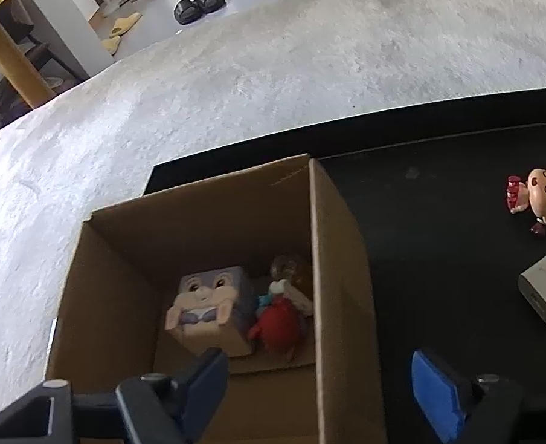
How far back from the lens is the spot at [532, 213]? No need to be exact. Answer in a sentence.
In this image, the depth of the spot at [532, 213] is roughly 0.25 m.
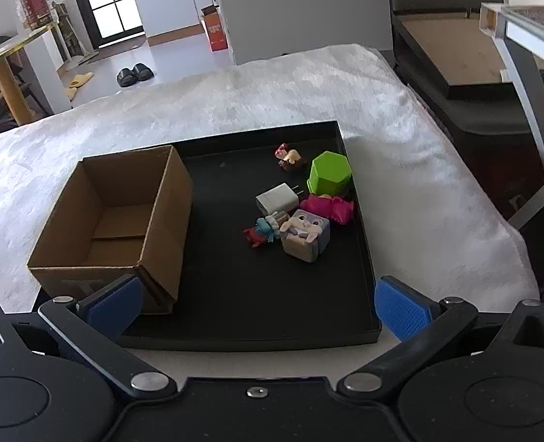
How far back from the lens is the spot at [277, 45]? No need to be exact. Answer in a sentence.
In this image, the depth of the spot at [277, 45] is roughly 1.62 m.
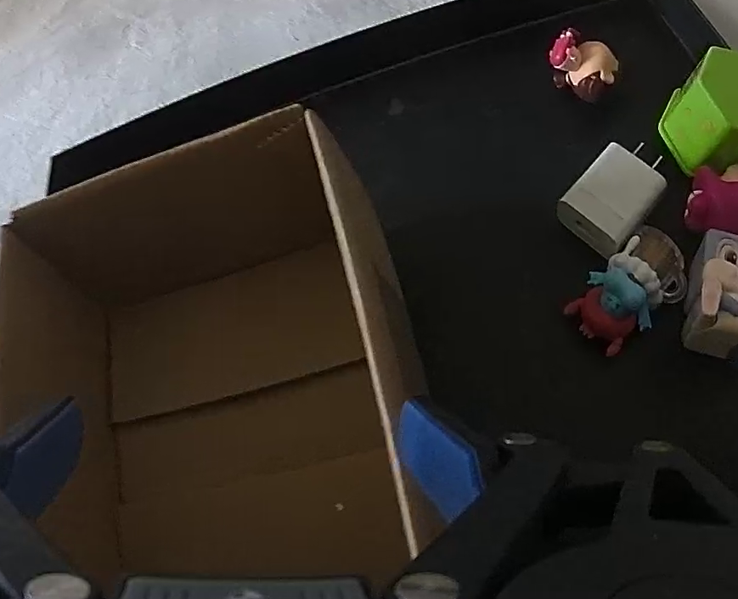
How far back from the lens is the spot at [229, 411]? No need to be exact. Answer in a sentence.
In this image, the depth of the spot at [229, 411] is roughly 0.28 m.
